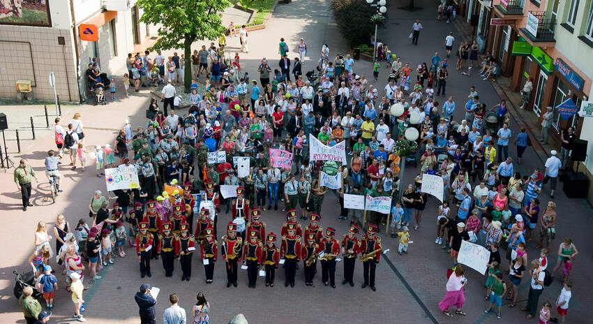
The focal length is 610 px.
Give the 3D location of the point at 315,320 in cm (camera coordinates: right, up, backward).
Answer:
(46, -375, -1452)

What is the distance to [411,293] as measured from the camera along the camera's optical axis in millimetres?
15547

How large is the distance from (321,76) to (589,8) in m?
11.1

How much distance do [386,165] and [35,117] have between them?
14944 millimetres

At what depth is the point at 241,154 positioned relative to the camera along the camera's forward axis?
20.4 metres

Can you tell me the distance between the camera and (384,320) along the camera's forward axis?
14.6m

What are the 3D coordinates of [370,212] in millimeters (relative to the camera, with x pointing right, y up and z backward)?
(2223, -1513, -18297)

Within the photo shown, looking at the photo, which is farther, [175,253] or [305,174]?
[305,174]

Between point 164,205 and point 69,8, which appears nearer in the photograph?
point 164,205

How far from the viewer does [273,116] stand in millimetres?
22906

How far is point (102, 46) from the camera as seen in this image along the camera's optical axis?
29656 mm

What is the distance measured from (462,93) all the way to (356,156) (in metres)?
11.8

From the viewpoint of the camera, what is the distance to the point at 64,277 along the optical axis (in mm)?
15773

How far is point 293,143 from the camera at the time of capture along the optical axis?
2144cm

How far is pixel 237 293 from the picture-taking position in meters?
15.4

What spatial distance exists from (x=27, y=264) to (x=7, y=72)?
1343cm

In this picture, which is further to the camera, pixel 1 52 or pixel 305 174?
pixel 1 52

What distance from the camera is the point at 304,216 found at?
18875 millimetres

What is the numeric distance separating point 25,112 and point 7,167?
5.34 meters

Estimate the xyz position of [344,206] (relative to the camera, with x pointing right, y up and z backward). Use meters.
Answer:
(1.41, -1.31, -18.09)

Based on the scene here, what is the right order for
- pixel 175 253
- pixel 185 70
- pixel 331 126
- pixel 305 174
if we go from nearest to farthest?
pixel 175 253
pixel 305 174
pixel 331 126
pixel 185 70

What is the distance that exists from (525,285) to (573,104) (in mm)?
8409

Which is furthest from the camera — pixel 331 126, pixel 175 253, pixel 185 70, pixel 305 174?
pixel 185 70
